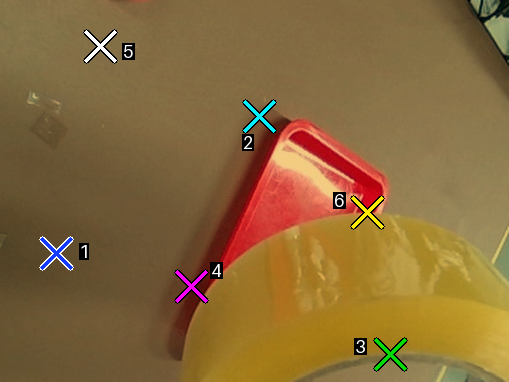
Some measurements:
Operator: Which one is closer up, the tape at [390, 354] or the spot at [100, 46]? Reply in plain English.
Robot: Looking at the tape at [390, 354] and the spot at [100, 46], what sits nearer the lens is the tape at [390, 354].
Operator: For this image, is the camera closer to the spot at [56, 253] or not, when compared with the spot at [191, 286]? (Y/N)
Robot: Y
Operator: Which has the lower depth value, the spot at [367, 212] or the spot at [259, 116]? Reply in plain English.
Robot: In the comparison between the spot at [367, 212] and the spot at [259, 116], the closer to the camera is the spot at [259, 116].
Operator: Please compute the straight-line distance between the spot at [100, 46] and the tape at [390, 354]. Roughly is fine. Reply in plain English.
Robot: The distance separating the spot at [100, 46] and the tape at [390, 354] is roughly 47 cm.
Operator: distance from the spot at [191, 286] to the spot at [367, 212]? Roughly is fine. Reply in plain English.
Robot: From the spot at [191, 286] to the spot at [367, 212] it is 32 cm.
